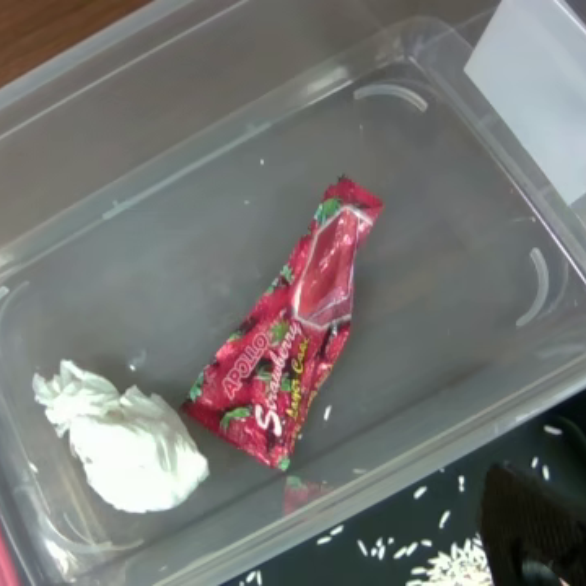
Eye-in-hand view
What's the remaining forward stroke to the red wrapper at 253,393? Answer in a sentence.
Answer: The forward offset of the red wrapper at 253,393 from the gripper's fingertips along the approach axis is 12.9 cm.
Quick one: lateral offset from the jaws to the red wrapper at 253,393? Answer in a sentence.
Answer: The off-center distance of the red wrapper at 253,393 from the gripper centerline is 1.2 cm to the right.
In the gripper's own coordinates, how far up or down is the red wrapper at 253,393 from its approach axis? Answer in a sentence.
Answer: The up/down move of the end effector in its own frame that lines it up with the red wrapper at 253,393 is 7.2 cm down.
